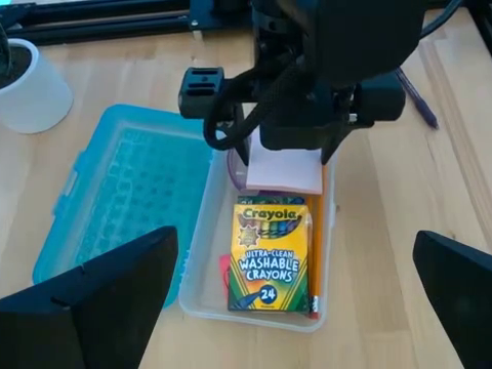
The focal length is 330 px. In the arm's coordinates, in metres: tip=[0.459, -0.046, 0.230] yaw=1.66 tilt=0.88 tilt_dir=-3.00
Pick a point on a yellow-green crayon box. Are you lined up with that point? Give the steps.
Yellow-green crayon box: at (269, 255)
Going straight down, the gripper lands at: (294, 329)
Offset right in the image ≈ -0.020 m
Offset up in the image ≈ 0.060 m
Image right, in the arm's axes = (cos(yaw), sin(yaw)) = (cos(1.66), sin(1.66)) = (-0.089, 0.996)
Image up, in the arm's axes = (-sin(yaw), cos(yaw)) = (-0.996, -0.089)
Move = offset right × image right + offset up × image up = -0.020 × (-0.089, 0.996) + 0.060 × (-0.996, -0.089) = (-0.058, -0.025) m
New position = tip + move = (0.459, -0.046) + (-0.058, -0.025) = (0.401, -0.071) m
Distance to move = √((-0.058)² + (-0.025)²) = 0.063 m
Lined up (within 0.02 m)? 0.063 ≥ 0.02, so no
